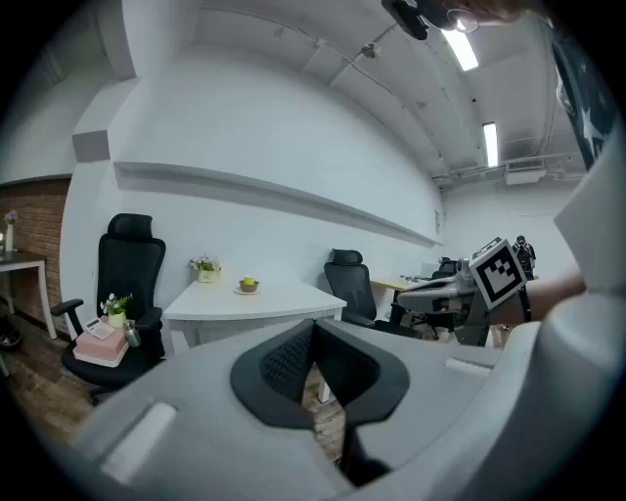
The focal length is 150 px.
**Check which of the white table at pixel 265,298 and the little flower pot at pixel 205,274 is farther from the camera. Return JSON.**
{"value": "little flower pot"}

**Give the depth of the spot at 296,127 relative to the camera. In cm, please. Return JSON.**
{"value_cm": 105.9}

**depth from camera for the green fruit at pixel 248,282
In cm, please. Return JSON.**
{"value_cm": 76.4}

**Relative to the spot at 373,224, how far back does the spot at 422,236 sit in cm? Return JSON.**
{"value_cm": 54.6}

**Judging from the image, how far is the little flower pot at pixel 205,274 from the white table at pixel 265,298 in cm? Return JSON.**
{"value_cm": 46.0}

**From the camera, how far is the spot at 208,133 in cm? Return JSON.**
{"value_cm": 72.8}

